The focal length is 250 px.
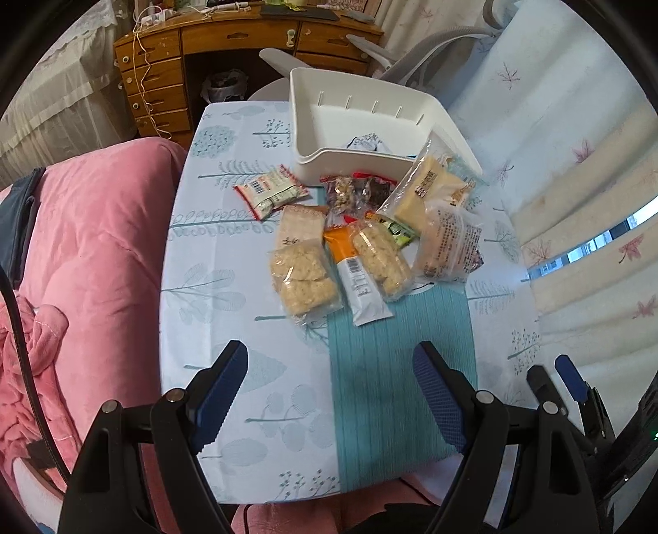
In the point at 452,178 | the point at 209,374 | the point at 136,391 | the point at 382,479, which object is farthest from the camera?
the point at 136,391

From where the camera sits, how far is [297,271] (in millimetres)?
271

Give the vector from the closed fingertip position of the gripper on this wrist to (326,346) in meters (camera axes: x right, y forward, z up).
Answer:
(-0.001, 0.163, -0.046)

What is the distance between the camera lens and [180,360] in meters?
0.249

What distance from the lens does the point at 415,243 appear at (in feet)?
1.208

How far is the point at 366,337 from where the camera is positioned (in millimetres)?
308

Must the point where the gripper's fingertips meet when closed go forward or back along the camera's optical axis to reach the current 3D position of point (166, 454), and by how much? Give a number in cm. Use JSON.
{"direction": "back", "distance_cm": 8.6}

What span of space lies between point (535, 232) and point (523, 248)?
0.170 ft

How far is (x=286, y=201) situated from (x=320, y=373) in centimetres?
22.9

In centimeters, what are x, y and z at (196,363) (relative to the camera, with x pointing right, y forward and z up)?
(-15.0, 25.3, -9.8)

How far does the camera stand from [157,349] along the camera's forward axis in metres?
0.458

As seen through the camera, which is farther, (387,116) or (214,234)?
(387,116)

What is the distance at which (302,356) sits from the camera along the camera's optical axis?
283 millimetres

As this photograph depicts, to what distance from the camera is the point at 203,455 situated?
0.216 m

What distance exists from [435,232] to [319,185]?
0.580 ft

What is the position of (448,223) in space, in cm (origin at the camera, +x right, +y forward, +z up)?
(15.8, 29.6, 7.1)

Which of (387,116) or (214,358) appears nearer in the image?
(214,358)

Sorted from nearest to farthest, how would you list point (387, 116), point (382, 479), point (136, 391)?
point (382, 479), point (136, 391), point (387, 116)

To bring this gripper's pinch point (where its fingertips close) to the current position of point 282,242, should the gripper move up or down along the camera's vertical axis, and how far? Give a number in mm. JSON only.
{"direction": "up", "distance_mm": 80}

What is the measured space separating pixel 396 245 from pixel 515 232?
36.4 cm

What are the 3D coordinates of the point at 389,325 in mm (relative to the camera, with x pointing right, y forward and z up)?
(81, 319, -60)

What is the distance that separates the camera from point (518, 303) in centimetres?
39.4

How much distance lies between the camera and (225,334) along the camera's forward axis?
272mm

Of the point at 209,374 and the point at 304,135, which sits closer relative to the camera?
the point at 209,374

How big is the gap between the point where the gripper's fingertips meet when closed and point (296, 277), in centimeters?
14.8

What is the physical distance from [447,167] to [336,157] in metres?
0.155

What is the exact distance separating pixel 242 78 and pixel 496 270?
1576 mm
